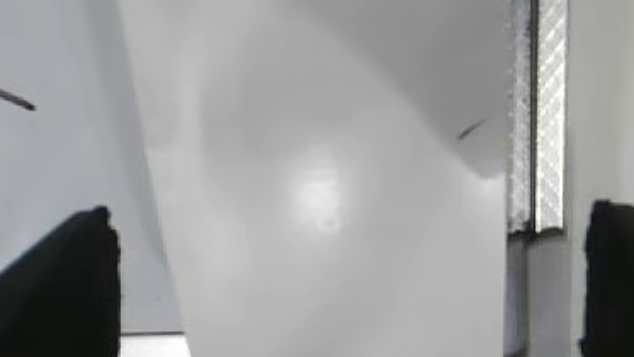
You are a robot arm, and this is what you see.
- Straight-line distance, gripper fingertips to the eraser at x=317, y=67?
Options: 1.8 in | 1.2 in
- 1.2 in
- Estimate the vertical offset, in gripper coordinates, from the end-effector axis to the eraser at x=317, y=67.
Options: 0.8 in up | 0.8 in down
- 0.8 in up
